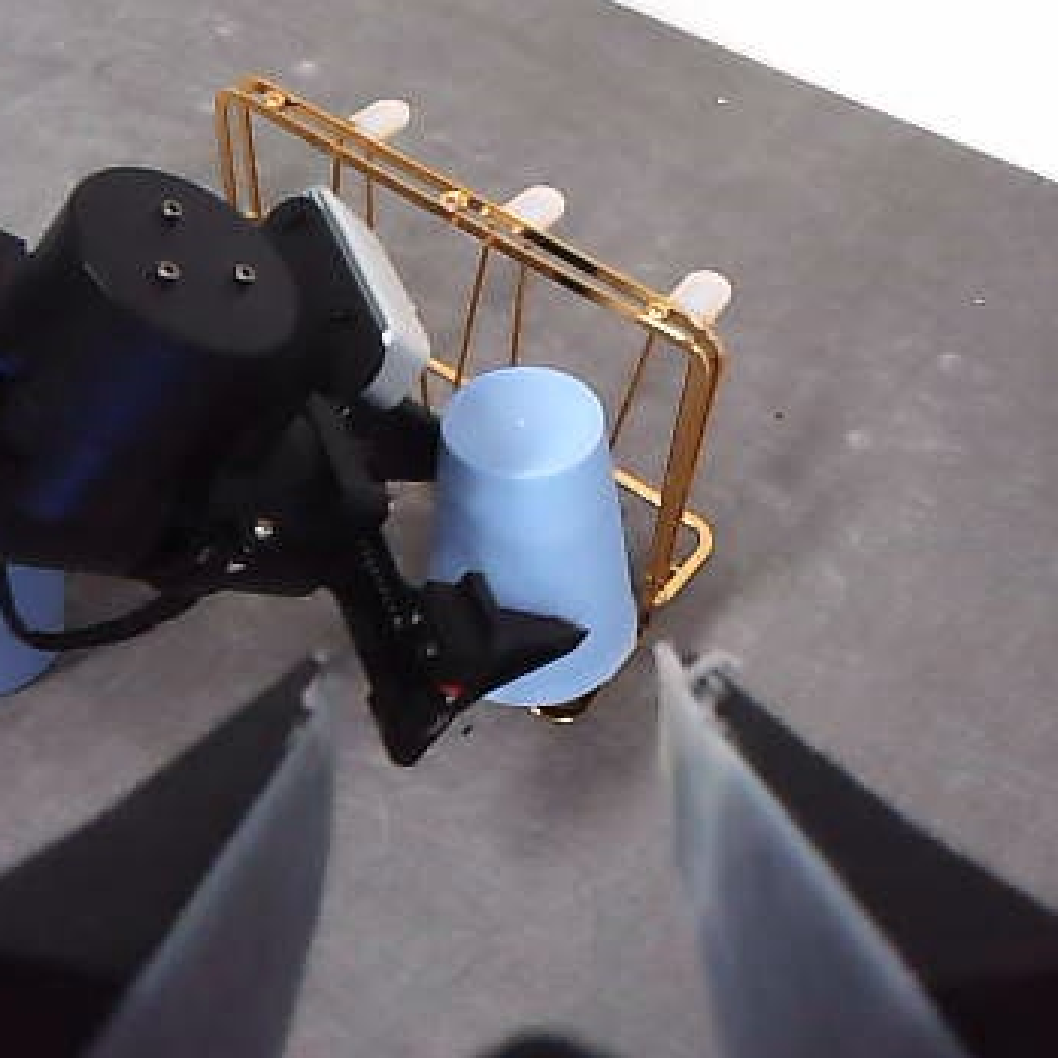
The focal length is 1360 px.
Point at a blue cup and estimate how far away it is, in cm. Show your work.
Location: (522, 504)
Endpoints: (431, 552), (620, 522)
Size in the image = √((620 − 431)² + (552 − 522)²) = 191 px
Actual size ≈ 6.4 cm
Depth = focal length × actual size ÷ size in the image = 1360 × 6.4 ÷ 191 = 45.6 cm
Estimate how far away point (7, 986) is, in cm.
6.0
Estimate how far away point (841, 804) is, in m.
0.10
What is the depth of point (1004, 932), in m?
0.08
